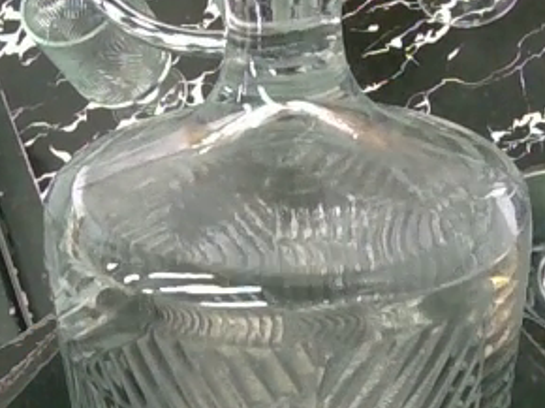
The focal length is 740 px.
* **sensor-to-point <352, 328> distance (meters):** 0.082
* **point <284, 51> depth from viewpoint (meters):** 0.093
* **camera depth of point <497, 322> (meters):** 0.090
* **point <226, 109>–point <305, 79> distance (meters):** 0.011
